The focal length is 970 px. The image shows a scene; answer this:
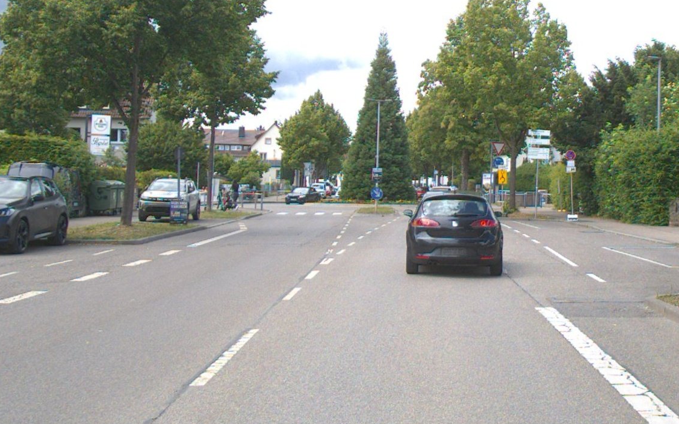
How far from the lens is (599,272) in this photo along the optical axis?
57.5 feet

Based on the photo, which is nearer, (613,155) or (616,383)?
(616,383)

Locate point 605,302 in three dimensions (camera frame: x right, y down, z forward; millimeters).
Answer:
(3622, 1185, 13003)

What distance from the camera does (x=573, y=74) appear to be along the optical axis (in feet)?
146

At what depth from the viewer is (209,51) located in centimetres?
3091

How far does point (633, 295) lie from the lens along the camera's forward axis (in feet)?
44.7

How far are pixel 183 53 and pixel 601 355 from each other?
23.8m

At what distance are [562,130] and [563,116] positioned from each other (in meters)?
0.74

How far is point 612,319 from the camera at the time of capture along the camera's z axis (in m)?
11.2

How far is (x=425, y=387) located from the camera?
7.46m

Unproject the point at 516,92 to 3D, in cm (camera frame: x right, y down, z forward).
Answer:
(872, -564, 4731)

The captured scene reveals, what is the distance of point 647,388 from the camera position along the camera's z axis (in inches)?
290

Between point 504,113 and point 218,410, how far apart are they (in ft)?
129

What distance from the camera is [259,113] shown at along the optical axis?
47.3 m

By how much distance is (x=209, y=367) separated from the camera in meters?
8.55

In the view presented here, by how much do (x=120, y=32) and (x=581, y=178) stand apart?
26.3 meters

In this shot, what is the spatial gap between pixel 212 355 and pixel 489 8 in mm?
39920

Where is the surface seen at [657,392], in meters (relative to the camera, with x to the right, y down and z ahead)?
(2.40, 1.30, 7.20)

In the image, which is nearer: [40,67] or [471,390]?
[471,390]

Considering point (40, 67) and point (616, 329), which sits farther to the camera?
point (40, 67)

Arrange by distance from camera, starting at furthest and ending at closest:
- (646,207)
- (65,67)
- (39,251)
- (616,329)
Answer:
1. (646,207)
2. (65,67)
3. (39,251)
4. (616,329)

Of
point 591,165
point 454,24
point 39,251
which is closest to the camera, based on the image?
point 39,251

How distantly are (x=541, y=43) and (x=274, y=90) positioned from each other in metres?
13.0
